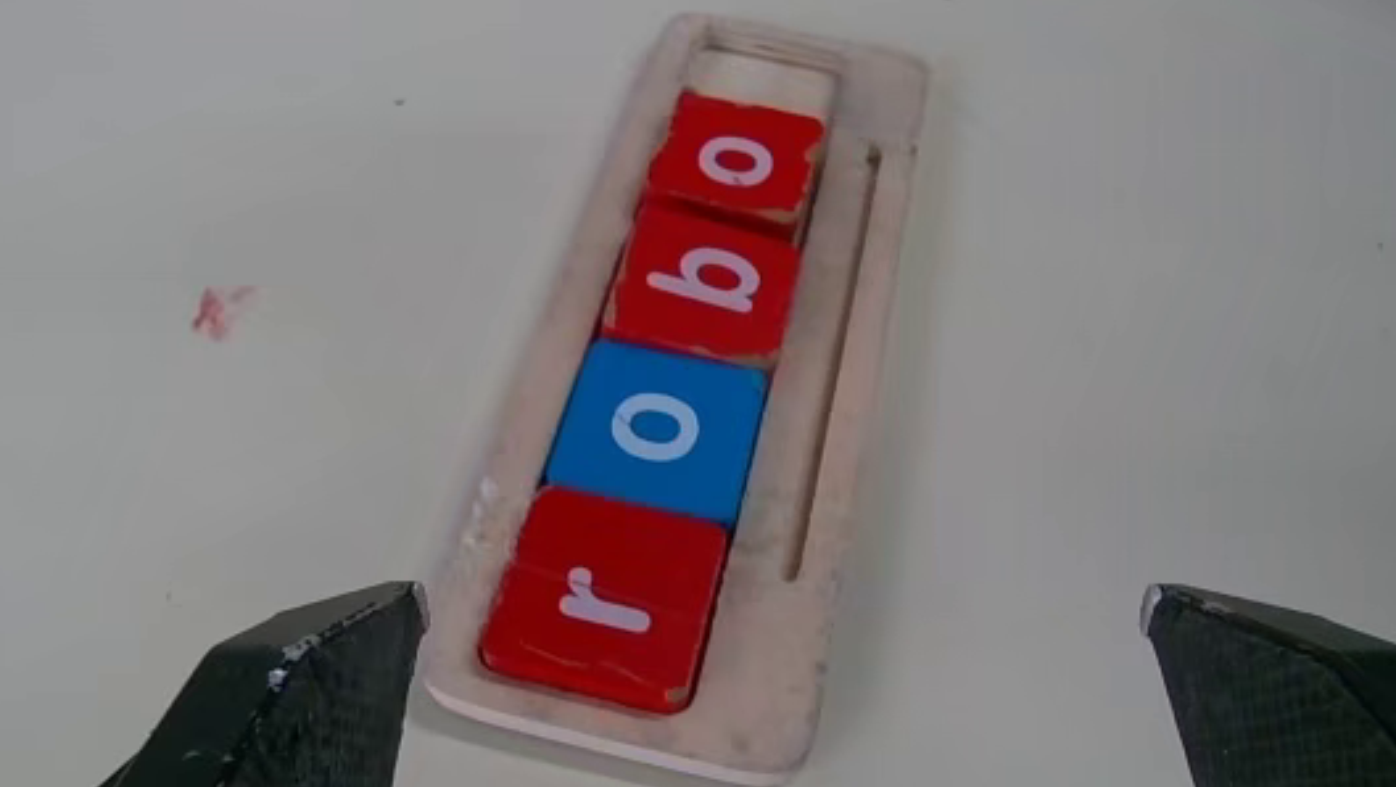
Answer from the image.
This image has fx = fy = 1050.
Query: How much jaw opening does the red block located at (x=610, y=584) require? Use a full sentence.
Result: The span of the red block located at (x=610, y=584) from edge to edge is 3 centimeters.
